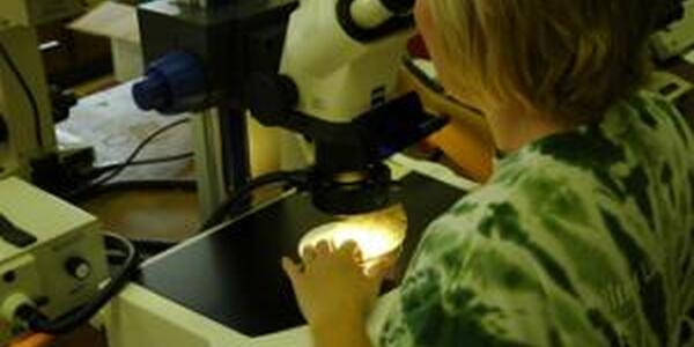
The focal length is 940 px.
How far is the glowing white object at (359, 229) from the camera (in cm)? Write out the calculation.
Opposite edges: (297, 251), (407, 227)
Actual size ~ 13.2 cm
Size in the image = sqrt((407 - 297)**2 + (251 - 227)**2) = 113 px
Distance = focal length * actual size / size in the image = 940 * 13.2 / 113 = 109.8 cm
